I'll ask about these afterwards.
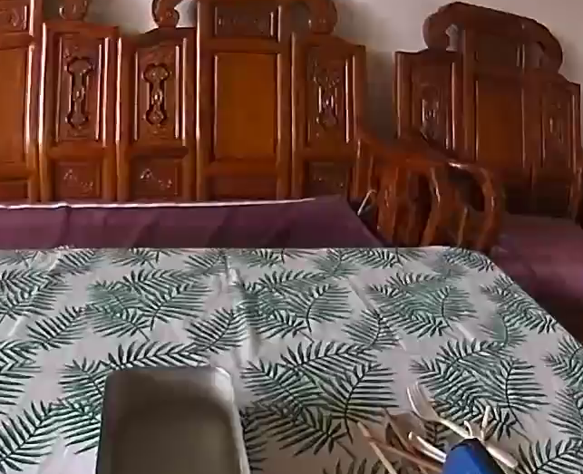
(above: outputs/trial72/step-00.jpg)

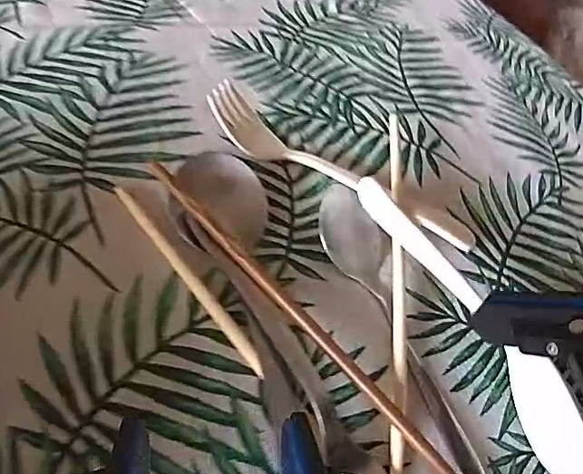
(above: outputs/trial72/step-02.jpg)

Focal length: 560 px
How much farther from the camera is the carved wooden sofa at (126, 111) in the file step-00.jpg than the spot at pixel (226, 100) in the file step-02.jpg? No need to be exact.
1.2 meters
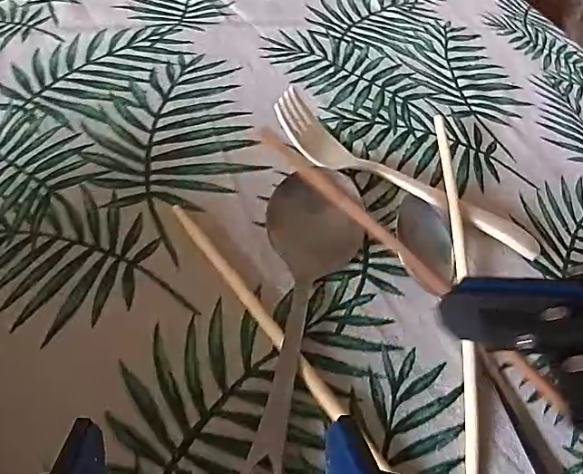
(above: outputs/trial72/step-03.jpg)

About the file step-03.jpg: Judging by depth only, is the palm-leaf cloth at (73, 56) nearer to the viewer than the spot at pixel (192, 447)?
no
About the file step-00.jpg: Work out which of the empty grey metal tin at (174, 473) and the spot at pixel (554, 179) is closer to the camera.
the empty grey metal tin at (174, 473)
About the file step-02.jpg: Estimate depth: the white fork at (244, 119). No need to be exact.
0.3 meters
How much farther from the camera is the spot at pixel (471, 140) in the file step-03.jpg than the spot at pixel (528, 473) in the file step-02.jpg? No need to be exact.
0.1 meters
